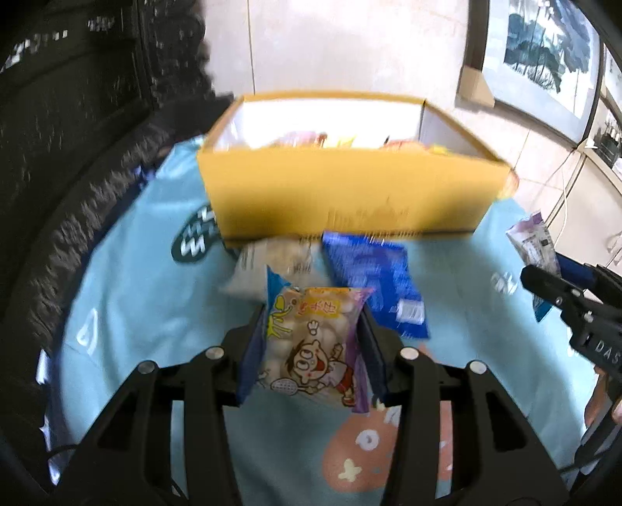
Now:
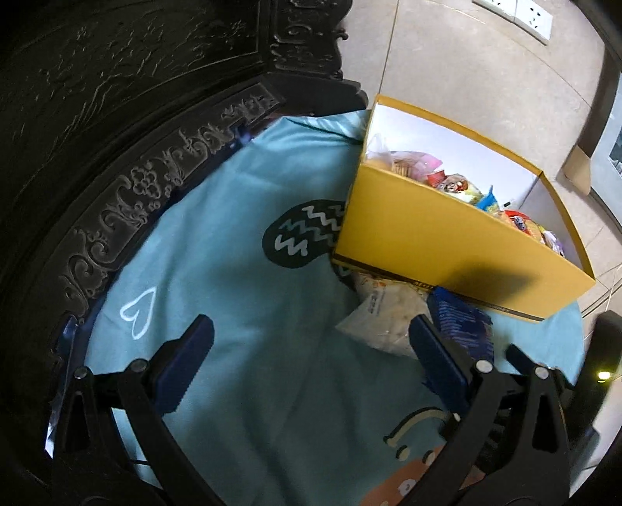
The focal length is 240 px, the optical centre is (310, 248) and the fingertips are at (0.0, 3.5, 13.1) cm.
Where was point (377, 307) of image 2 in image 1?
[249, 263]
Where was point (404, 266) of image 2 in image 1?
[281, 224]
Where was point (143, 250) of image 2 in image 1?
[83, 286]
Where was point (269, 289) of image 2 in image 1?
[182, 285]
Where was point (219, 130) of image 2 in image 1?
[121, 175]
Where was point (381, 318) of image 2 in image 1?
[256, 270]
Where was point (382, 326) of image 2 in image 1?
[259, 277]
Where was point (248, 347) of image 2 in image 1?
[174, 335]
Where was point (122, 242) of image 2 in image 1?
[66, 283]
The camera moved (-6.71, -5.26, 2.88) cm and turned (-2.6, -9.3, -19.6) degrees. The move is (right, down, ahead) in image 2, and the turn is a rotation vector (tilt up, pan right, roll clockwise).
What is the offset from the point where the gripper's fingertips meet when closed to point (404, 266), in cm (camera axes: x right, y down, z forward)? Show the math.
In image 1: (281, 224)
Lens distortion: too large to triangulate
Depth ~ 21.1 cm
Right of the camera ~ 8.8 cm
Down from the camera ~ 1.6 cm
Offset = (right, down, depth) - fingertips = (8.8, 1.6, 21.1) - (0.0, 3.5, 13.1) = (8.8, -1.9, 8.0) cm
Between the fingers? no
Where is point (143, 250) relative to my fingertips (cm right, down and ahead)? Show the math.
In image 1: (83, 286)
Lens distortion: too large to triangulate
Depth ~ 19.1 cm
Right of the camera ~ -16.2 cm
Down from the camera ~ 0.2 cm
Offset = (right, down, depth) - fingertips = (-16.2, 0.2, 19.1) - (0.0, 3.5, 13.1) = (-16.2, -3.3, 6.0) cm
Between the fingers? no
